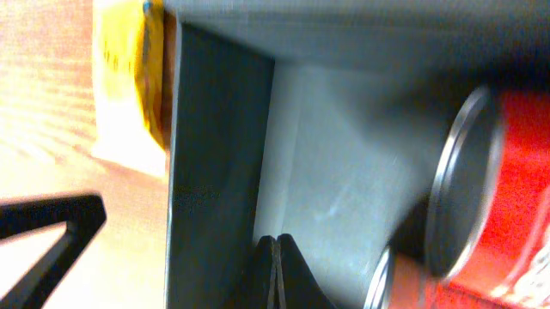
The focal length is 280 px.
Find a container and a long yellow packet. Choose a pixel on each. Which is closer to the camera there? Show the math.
Container: at (487, 230), depth ~ 7.1 cm
Long yellow packet: at (129, 35), depth ~ 16.2 cm
Comparison: 7.1 < 16.2
Answer: container
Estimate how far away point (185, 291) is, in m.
0.123
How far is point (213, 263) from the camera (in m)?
0.141
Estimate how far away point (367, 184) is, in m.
0.146
